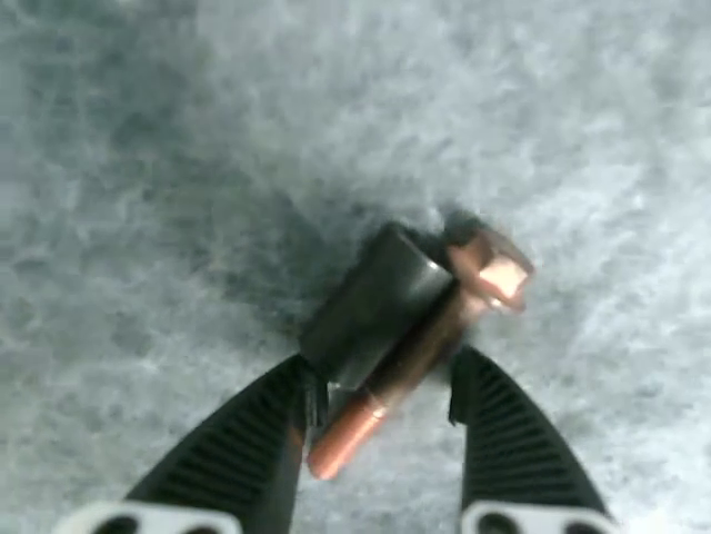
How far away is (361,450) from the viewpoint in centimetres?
12.7

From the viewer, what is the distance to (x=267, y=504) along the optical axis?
83 millimetres

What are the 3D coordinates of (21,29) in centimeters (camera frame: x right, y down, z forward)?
(-6.9, -4.7, 9.9)

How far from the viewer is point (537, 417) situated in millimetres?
95

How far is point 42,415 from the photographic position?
12.9 centimetres

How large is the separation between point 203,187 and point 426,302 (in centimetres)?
5.3

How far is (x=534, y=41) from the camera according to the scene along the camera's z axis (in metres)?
0.094

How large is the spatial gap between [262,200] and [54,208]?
0.153 ft

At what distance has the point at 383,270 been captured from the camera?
0.344 ft

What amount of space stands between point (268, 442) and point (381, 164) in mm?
59

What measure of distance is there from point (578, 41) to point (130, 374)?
123 millimetres

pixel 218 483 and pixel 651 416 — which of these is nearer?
pixel 218 483

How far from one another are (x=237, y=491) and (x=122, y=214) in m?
0.065

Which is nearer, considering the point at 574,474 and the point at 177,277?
the point at 574,474

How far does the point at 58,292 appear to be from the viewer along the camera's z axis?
11.7 cm

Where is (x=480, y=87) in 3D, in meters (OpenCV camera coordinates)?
(0.022, -0.035, 0.098)

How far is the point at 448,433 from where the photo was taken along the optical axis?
0.124 meters

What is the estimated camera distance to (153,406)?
0.127 m

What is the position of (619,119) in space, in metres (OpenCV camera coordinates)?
(0.049, -0.029, 0.098)

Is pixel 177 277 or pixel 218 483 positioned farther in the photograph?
pixel 177 277

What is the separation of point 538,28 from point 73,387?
0.437 ft
